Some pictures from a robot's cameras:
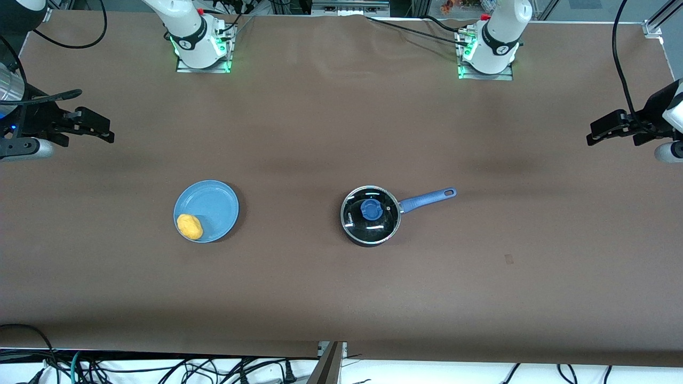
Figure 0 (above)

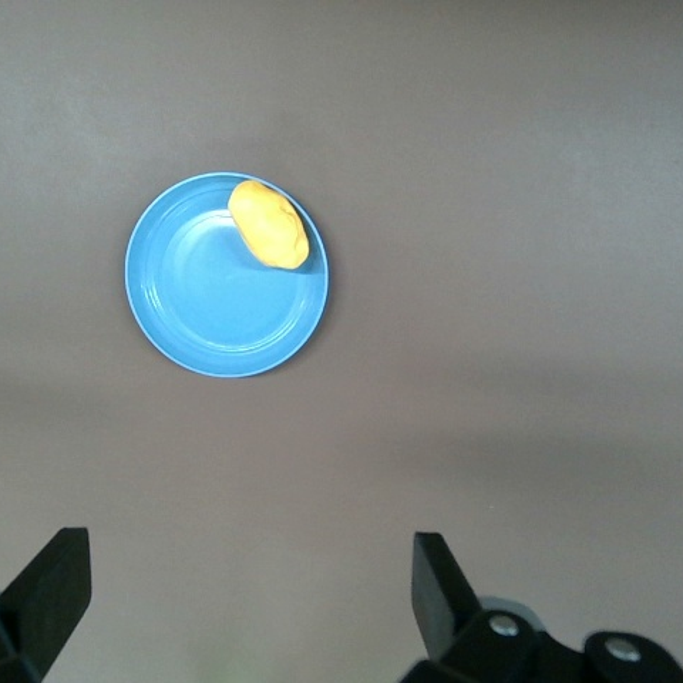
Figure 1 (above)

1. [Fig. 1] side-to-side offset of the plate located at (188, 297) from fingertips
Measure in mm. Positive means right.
-91
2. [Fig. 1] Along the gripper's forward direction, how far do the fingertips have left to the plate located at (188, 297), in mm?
408
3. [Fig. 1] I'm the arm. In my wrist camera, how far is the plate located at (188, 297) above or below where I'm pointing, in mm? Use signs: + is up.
+60
